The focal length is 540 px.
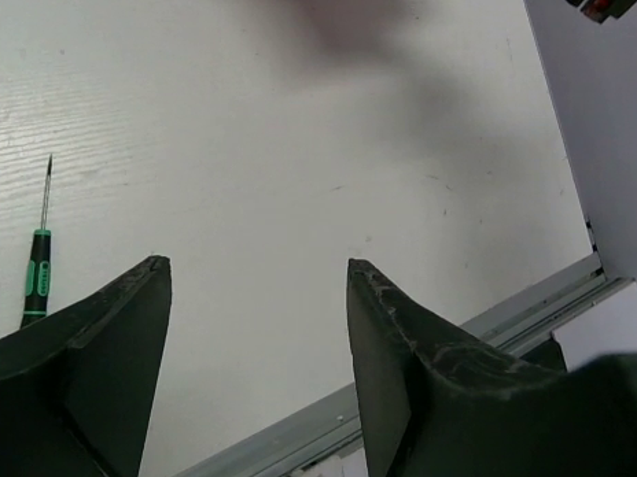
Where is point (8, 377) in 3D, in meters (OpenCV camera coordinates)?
(-0.038, 0.017, 0.064)

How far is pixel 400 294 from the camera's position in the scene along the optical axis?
0.114m

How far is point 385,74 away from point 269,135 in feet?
0.477

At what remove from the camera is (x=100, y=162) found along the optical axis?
346mm

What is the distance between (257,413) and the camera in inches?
15.65

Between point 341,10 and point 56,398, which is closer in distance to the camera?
point 56,398

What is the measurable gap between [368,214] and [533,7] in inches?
15.91

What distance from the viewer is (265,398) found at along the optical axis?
0.402 m

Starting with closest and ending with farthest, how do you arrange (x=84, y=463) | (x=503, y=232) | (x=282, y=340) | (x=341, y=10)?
(x=84, y=463)
(x=282, y=340)
(x=341, y=10)
(x=503, y=232)

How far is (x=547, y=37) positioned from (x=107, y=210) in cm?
58.6

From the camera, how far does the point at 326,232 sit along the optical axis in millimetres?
446

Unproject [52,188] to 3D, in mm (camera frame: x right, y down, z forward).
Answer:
(-168, -32, 328)

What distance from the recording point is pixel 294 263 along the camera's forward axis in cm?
42.6

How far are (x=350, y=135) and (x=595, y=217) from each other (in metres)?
0.395

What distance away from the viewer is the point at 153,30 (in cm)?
37.4

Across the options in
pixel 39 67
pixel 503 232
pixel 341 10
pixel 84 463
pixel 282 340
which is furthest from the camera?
pixel 503 232

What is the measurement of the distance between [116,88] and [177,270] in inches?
5.24

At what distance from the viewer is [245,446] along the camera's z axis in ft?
1.279

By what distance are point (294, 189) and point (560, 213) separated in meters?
0.361

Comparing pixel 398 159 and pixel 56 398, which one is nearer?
pixel 56 398

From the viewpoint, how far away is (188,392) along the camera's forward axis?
1.209ft

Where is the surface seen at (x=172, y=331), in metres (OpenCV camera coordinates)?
(-0.100, 0.063, 0.365)

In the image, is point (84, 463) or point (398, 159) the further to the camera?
point (398, 159)
